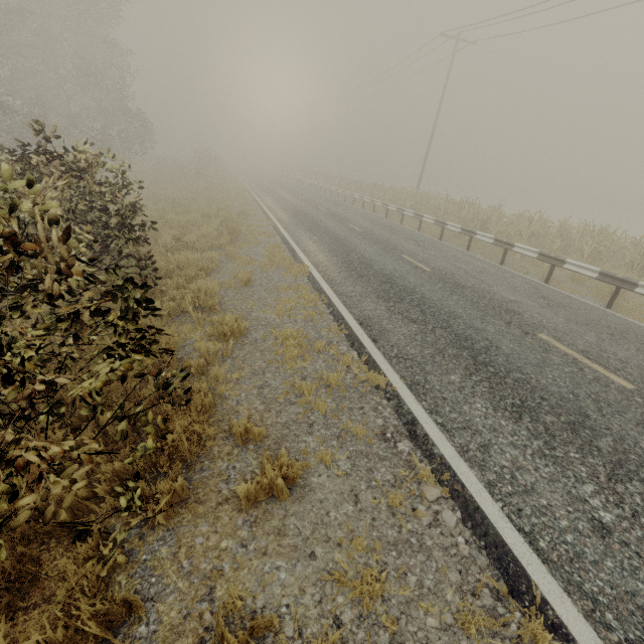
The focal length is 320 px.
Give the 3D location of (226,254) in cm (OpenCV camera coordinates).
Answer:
(-312, -223, 1058)

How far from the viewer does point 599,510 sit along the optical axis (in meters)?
3.17

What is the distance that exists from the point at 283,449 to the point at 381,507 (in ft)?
3.80

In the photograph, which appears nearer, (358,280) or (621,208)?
(358,280)

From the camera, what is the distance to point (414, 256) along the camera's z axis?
11562 mm

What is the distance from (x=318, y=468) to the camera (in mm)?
3596

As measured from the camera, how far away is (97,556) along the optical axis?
7.74 ft

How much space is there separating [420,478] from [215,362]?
135 inches

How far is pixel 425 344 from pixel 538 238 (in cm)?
1296

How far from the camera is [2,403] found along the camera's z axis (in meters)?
3.40

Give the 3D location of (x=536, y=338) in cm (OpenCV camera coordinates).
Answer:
(424, 33, 636)

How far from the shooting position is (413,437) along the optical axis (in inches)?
160

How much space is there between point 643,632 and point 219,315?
6720mm

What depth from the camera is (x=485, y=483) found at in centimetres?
341

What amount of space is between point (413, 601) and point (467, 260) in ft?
37.5

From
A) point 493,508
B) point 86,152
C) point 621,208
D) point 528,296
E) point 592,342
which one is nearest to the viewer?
point 493,508

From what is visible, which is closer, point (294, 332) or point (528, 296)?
point (294, 332)

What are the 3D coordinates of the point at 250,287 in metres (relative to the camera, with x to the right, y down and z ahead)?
(-1.85, -0.89, 8.30)

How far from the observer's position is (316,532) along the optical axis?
2.97 metres

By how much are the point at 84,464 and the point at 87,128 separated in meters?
29.2

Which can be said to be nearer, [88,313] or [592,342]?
[88,313]

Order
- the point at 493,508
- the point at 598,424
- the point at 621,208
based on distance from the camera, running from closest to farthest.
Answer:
the point at 493,508 → the point at 598,424 → the point at 621,208

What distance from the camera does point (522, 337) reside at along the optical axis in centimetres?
636
